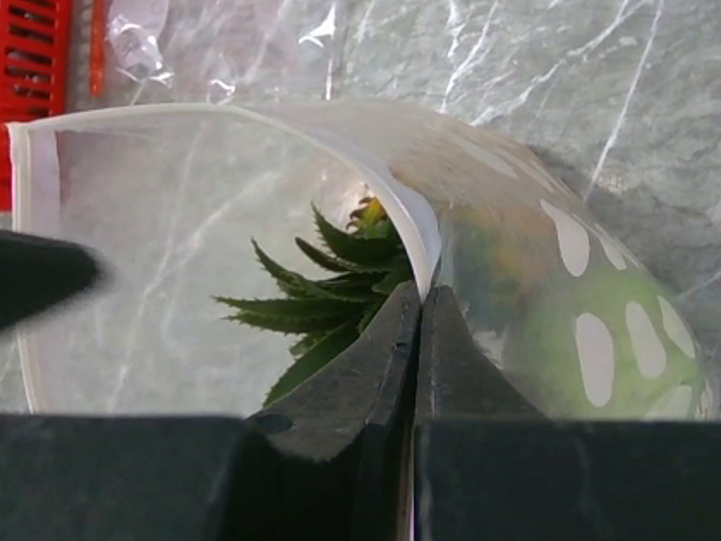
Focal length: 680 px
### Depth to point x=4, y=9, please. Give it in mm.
The depth is 538mm.

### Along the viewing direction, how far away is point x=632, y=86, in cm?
Around 34.8cm.

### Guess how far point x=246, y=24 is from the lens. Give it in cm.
Somewhere near 49.4cm.

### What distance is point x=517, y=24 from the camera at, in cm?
38.3cm or so.

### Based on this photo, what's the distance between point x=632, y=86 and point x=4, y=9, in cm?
Straight line: 47.2cm.

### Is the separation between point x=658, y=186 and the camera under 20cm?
No

